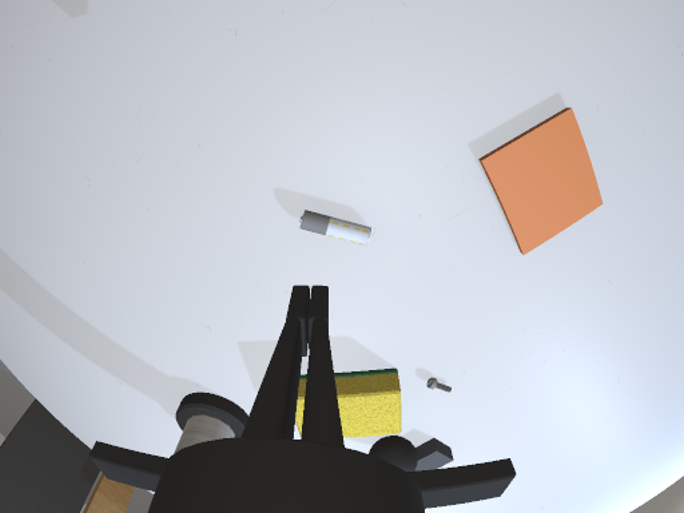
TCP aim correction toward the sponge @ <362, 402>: right by 3 cm and down by 16 cm
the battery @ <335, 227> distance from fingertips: 11 cm
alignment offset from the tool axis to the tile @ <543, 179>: right by 17 cm and up by 4 cm
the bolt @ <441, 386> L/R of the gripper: right
